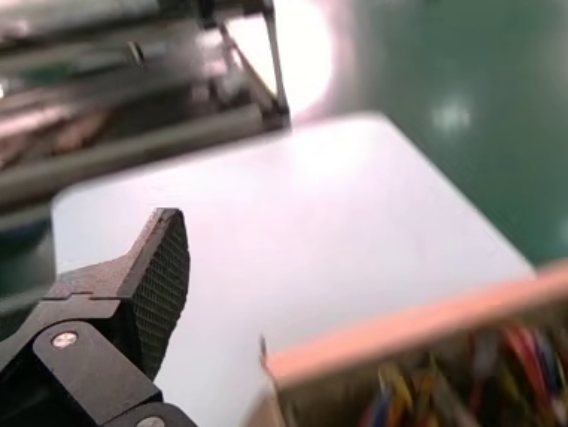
depth from camera for the surface at (336,259)
A: 900 mm B: 519 mm C: 299 mm D: 172 mm
A

How do the surface at (506,297) and the surface at (54,115) compare, which is closer to the camera?
A: the surface at (54,115) B: the surface at (506,297)
B

For the surface at (72,229) and the surface at (210,282), whose distance to the camera is larger?
A: the surface at (72,229) B: the surface at (210,282)
A

If I'm looking through this camera, how far away is the surface at (358,239)?
A: 1840 mm B: 927 mm
B

I'd like the distance from the camera to the surface at (203,214).
A: 3283 mm B: 1838 mm C: 1029 mm
C

what is distance between the surface at (54,115) and the surface at (72,229)
A: 2294 mm B: 1205 mm
B

Next, the distance between the surface at (358,239) and the surface at (210,282).
A: 214 mm B: 56 mm C: 137 mm D: 88 mm
A

